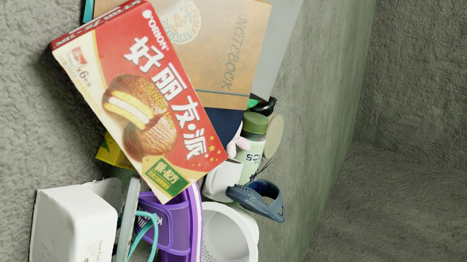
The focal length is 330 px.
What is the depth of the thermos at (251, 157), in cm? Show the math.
Opposite edges: (258, 113), (242, 185)
Physical size across the view ≈ 18.3 cm
Apparent size = √((258 − 242)² + (185 − 113)²) = 74 px
Depth = focal length × physical size / apparent size = 330 × 18.3 / 74 = 81.6 cm
